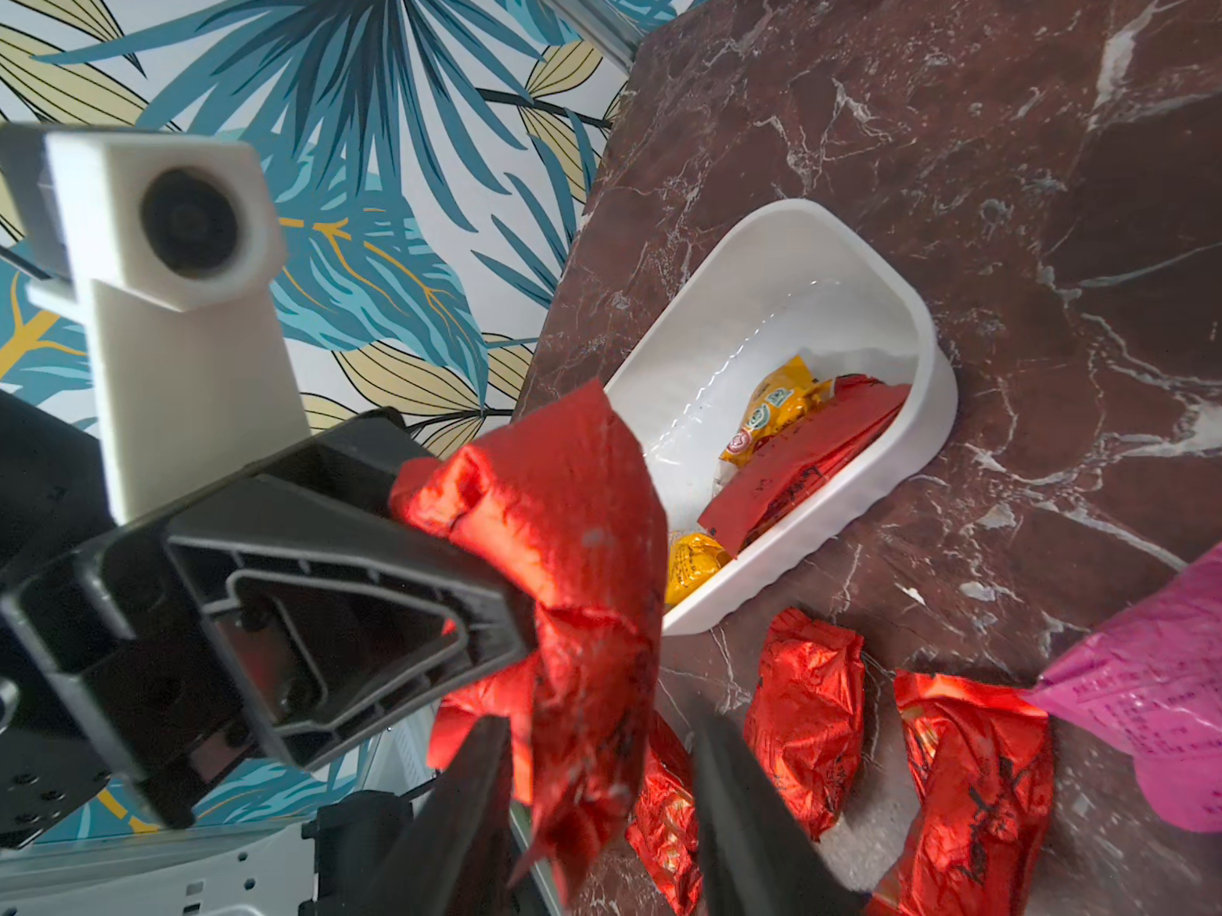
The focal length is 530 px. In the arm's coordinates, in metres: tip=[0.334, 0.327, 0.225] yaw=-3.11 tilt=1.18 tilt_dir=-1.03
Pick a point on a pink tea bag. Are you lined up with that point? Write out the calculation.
Pink tea bag: at (1213, 679)
Where the gripper would land, going straight down: (602, 740)
Gap right in the image ≈ 0.071 m
Gap up in the image ≈ 0.015 m
Image right, in the arm's axes = (cos(yaw), sin(yaw)) = (cos(-3.11), sin(-3.11)) = (-1.000, -0.032)
Image up, in the arm's axes = (-sin(yaw), cos(yaw)) = (0.032, -1.000)
Move = gap right × image right + gap up × image up = 0.071 × (-1.000, -0.032) + 0.015 × (0.032, -1.000) = (-0.071, -0.017) m
Target = tip + move = (0.334, 0.327) + (-0.071, -0.017) = (0.263, 0.310) m
Length of the move = √((-0.071)² + (-0.017)²) = 0.073 m
Lined up (within 0.02 m)? 0.073 ≥ 0.02, so no
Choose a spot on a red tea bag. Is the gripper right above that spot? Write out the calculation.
Red tea bag: at (540, 497)
Where the gripper would land, going straight down: (602, 740)
Gap right in the image ≈ 0.001 m
Gap up in the image ≈ 0.039 m
Image right, in the arm's axes = (cos(yaw), sin(yaw)) = (cos(-3.11), sin(-3.11)) = (-1.000, -0.032)
Image up, in the arm's axes = (-sin(yaw), cos(yaw)) = (0.032, -1.000)
Move = gap right × image right + gap up × image up = 0.001 × (-1.000, -0.032) + 0.039 × (0.032, -1.000) = (0.000, -0.039) m
Target = tip + move = (0.334, 0.327) + (0.000, -0.039) = (0.334, 0.288) m
Length of the move = √(0.000² + (-0.039)²) = 0.039 m
Lined up (within 0.02 m)? 0.039 ≥ 0.02, so no
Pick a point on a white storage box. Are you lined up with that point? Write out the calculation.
White storage box: at (791, 288)
Where the gripper would land, going straight down: (602, 740)
Gap right in the image ≈ -0.038 m, after correcting for the viewing angle (in raw pixels, the point is right of the landing spot)
Gap up in the image ≈ 0.240 m
Image right, in the arm's axes = (cos(yaw), sin(yaw)) = (cos(-3.11), sin(-3.11)) = (-1.000, -0.032)
Image up, in the arm's axes = (-sin(yaw), cos(yaw)) = (0.032, -1.000)
Move = gap right × image right + gap up × image up = -0.038 × (-1.000, -0.032) + 0.240 × (0.032, -1.000) = (0.046, -0.239) m
Target = tip + move = (0.334, 0.327) + (0.046, -0.239) = (0.380, 0.088) m
Length of the move = √(0.046² + (-0.239)²) = 0.243 m
Lined up (within 0.02 m)? 0.243 ≥ 0.02, so no
